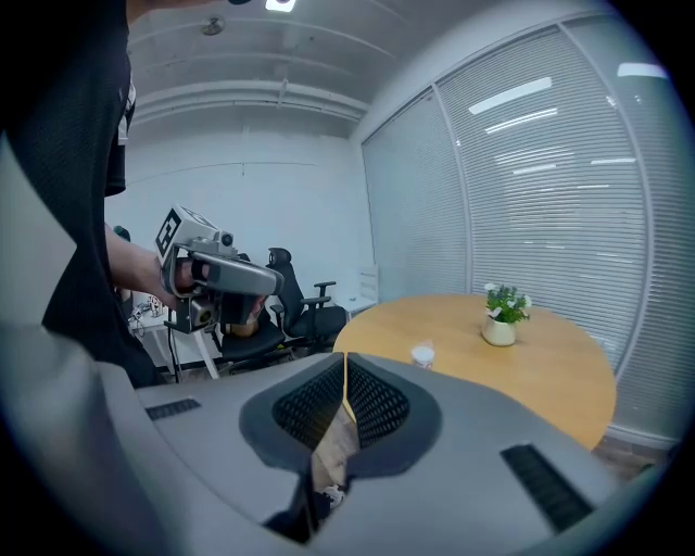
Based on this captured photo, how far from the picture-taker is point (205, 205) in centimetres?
133.9

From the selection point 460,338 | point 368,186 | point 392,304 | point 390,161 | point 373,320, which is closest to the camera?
point 460,338

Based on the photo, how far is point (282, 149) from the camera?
5.444ft

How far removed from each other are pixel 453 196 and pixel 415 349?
1.156 m

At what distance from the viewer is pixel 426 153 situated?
110.2 cm

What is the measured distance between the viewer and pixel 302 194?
1.818 meters

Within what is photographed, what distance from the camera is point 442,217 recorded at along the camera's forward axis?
112.2 centimetres

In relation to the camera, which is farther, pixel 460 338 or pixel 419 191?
pixel 419 191

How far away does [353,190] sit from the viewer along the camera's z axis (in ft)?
6.914

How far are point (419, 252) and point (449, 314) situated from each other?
81.6cm

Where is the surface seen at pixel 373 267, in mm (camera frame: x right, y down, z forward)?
(301, -84, 1984)

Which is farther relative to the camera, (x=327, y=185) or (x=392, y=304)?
(x=327, y=185)

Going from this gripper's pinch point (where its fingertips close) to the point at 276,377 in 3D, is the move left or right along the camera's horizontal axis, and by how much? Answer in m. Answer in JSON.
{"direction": "left", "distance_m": 0.027}

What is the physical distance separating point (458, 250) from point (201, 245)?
4.381ft

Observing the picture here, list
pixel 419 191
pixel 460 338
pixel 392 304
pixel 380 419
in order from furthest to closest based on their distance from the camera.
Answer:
pixel 419 191 → pixel 392 304 → pixel 460 338 → pixel 380 419

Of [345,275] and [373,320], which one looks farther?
[345,275]

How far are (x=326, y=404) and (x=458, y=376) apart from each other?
41.8 cm

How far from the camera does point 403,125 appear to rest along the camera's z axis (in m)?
1.201

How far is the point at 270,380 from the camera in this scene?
0.204 feet

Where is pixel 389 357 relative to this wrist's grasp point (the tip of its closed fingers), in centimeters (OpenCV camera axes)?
(12.9, 19.5, 34.2)

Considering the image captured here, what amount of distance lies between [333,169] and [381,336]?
2166 millimetres

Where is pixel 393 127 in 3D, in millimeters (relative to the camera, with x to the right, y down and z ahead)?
(463, -1507, 1311)

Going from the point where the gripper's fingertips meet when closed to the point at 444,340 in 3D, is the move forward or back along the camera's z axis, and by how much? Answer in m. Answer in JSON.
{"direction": "forward", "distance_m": 0.383}

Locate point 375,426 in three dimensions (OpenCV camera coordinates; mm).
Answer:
(14, 79, 66)

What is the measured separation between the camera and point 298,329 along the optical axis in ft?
4.417

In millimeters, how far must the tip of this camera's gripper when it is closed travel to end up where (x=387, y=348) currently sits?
457

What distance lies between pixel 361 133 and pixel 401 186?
110.9cm
